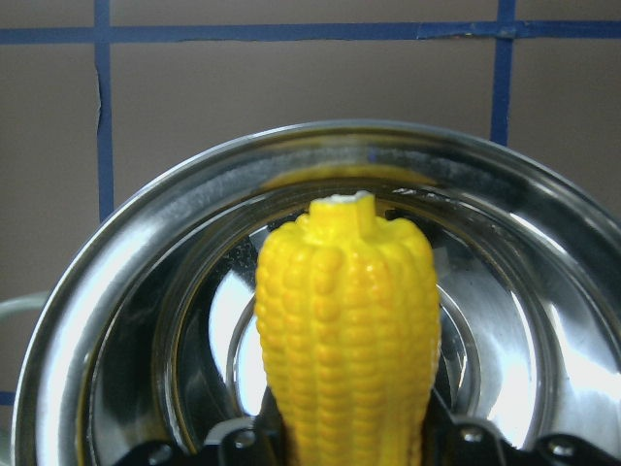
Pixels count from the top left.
Which has more distance from the camera: the spot at pixel 588,423 or the spot at pixel 554,29? spot at pixel 554,29
Ranking the spot at pixel 594,220 and the spot at pixel 468,380 by distance from the camera, which comes out farther? spot at pixel 468,380
What distance separates the spot at pixel 161,192 from the camera? In cm, please. Digits only. 15.2
